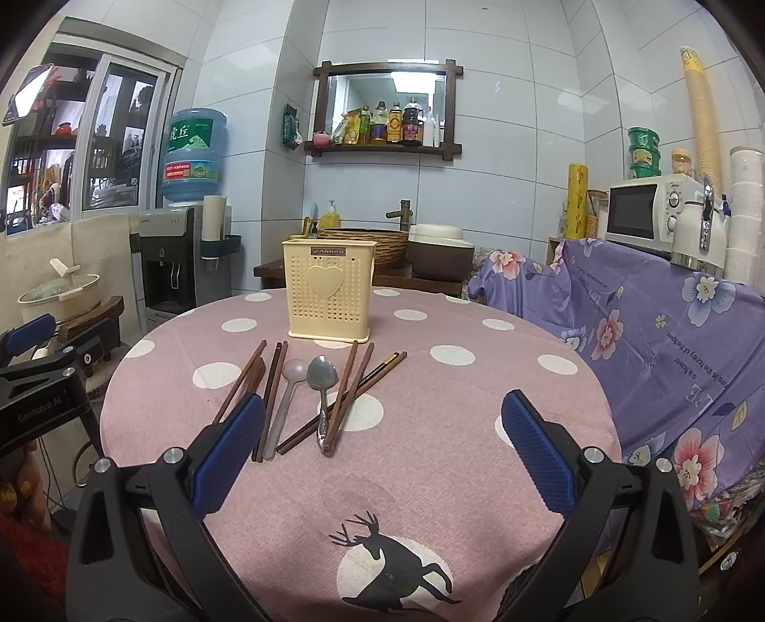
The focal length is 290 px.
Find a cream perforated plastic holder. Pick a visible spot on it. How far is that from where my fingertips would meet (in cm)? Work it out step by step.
Where the fingertips would meet: pixel (384, 390), depth: about 12.9 cm
Cream perforated plastic holder: pixel (328, 275), depth: about 43.3 cm
Ahead = object depth - fingertip depth = 43.3 - 12.9 = 30.4 cm
Right of the fingertips: about -8.2 cm
Down from the fingertips: about -8.7 cm
Straight-line distance = sqrt(ahead^2 + right^2 + down^2) = sqrt(30.4^2 + (-8.2)^2 + (-8.7)^2) = 32.7 cm
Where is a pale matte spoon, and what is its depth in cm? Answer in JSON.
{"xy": [296, 368], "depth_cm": 34.4}
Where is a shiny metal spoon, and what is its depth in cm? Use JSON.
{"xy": [322, 374], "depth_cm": 33.4}
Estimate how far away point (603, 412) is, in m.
0.270
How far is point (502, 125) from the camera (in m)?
1.168
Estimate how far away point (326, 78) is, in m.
1.188
